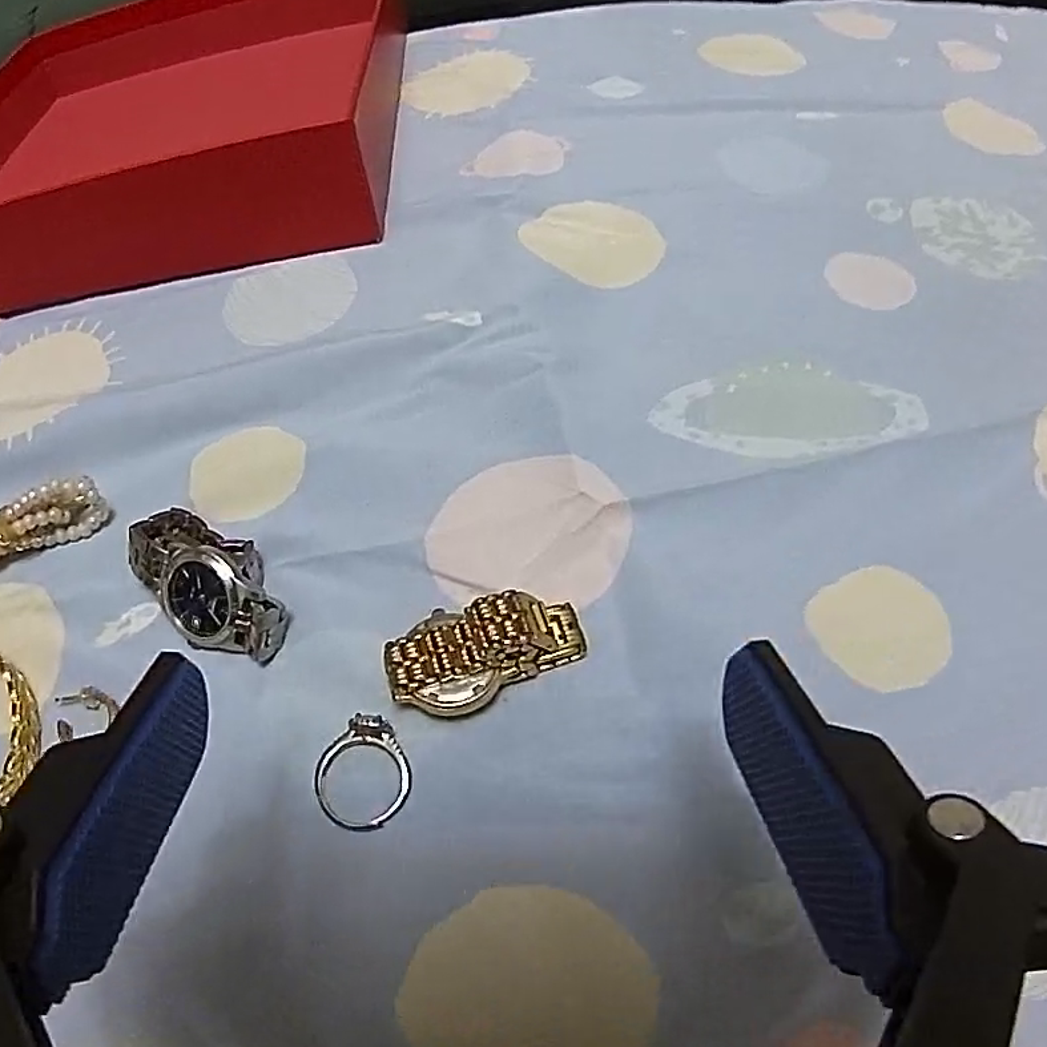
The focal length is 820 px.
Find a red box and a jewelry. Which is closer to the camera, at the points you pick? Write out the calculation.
Red box: at (120, 101), depth: about 42.4 cm
Jewelry: at (445, 665), depth: about 16.4 cm
Compare the depths: 16.4 < 42.4
Closer: jewelry
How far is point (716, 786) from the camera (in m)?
0.144
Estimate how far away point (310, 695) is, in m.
0.173
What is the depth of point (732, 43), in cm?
35.1
